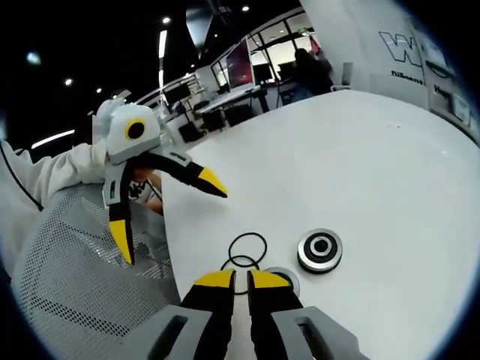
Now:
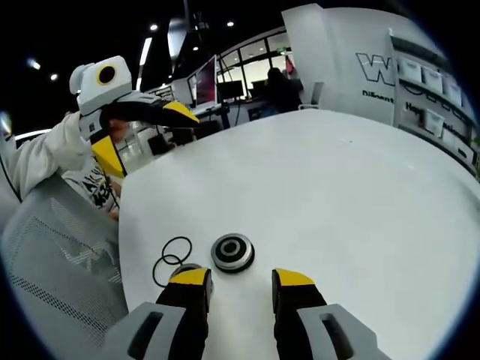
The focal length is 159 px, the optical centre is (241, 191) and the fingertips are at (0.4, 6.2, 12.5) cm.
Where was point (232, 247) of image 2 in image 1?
[323, 245]
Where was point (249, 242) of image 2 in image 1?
[339, 240]
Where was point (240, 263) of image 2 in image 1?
[333, 264]
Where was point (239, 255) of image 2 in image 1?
[331, 255]
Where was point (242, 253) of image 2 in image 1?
[334, 252]
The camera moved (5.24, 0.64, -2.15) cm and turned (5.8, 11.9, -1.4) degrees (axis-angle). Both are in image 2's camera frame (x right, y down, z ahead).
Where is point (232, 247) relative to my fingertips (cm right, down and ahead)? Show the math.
Same point in image 1: (323, 245)
Lens distortion: too large to triangulate
Estimated depth ≈ 14.8 cm
Right of the camera ≈ -0.9 cm
Down from the camera ≈ 5.5 cm
From the fingertips = (right, down, depth) - fingertips = (-0.9, 5.5, 14.8) - (0.4, 6.2, 12.5) = (-1.3, -0.7, 2.3) cm
Is that point where the fingertips would close? no
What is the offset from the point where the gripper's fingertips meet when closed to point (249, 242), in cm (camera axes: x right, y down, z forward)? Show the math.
Same point in image 1: (339, 240)
Lens distortion: too large to triangulate
Estimated depth ≈ 15.0 cm
Right of the camera ≈ 0.7 cm
Down from the camera ≈ 5.0 cm
From the fingertips = (right, down, depth) - fingertips = (0.7, 5.0, 15.0) - (0.4, 6.2, 12.5) = (0.3, -1.2, 2.5) cm
Is that point where the fingertips would close? no
